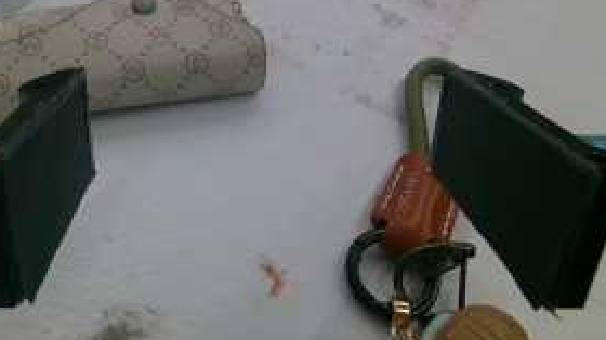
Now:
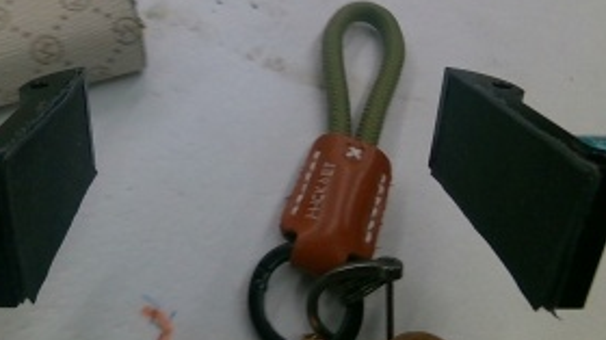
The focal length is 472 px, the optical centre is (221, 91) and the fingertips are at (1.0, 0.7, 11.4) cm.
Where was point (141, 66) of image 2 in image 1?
[259, 87]
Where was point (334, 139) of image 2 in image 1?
[416, 157]
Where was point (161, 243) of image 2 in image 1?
[274, 219]
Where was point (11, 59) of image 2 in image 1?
[169, 66]
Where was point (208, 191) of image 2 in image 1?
[311, 186]
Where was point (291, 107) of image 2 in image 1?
[377, 133]
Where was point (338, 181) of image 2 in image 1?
[421, 186]
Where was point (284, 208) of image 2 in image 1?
[375, 204]
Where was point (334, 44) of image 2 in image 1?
[415, 88]
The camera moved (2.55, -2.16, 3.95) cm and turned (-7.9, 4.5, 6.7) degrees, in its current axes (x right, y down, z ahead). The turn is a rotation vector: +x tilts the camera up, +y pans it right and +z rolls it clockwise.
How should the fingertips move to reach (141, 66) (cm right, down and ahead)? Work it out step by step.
Same point in image 1: (259, 87)
Lens distortion: small
With the camera's turn undone = (259, 87) rotated by (7.9, -4.5, -6.7) degrees = (218, 19)
Disparity in x = 218 - 141 = 77 px
Pixels from centre = 218 - 221 = -3 px
Depth = (focal length × move right - pixels from centre × move ahead) / disparity = (472 × 2.55 - (-3) × 3.95) / 77 = (1203.6 - (-11.85)) / 77 = 1215.45 / 77 = 15.8 cm
Right of the camera = (x - centre x) × depth / focal length = (141 - 221) × 15.8 / 472 = -2.7 cm
Down from the camera = (y - centre y) × depth / focal length = (66 - 91) × 15.8 / 472 = -0.8 cm
From the fingertips = (right, down, depth) - fingertips = (-2.7, -0.8, 15.8) - (1.0, 0.7, 11.4) = (-3.7, -1.5, 4.4) cm
If I closed now, would that point be between the fingertips? no
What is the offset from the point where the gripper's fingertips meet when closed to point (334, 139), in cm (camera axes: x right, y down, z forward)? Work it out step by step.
Same point in image 1: (416, 157)
Lens distortion: small
With the camera's turn undone = (416, 157) rotated by (7.9, -4.5, -6.7) degrees = (375, 70)
Disparity in y = 70 - 139 = -69 px
Pixels from centre = 70 - 91 = -21 px
Depth = (focal length × move down - pixels from centre × move ahead) / disparity = (472 × (-2.16) - (-21) × 3.95) / (-69) = (-1019.52 - (-82.95)) / (-69) = -936.57 / (-69) = 13.6 cm
Right of the camera = (x - centre x) × depth / focal length = (334 - 221) × 13.6 / 472 = 3.3 cm
Down from the camera = (y - centre y) × depth / focal length = (139 - 91) × 13.6 / 472 = 1.4 cm
From the fingertips = (right, down, depth) - fingertips = (3.3, 1.4, 13.6) - (1.0, 0.7, 11.4) = (2.3, 0.7, 2.2) cm
If I closed now, would that point be between the fingertips? no
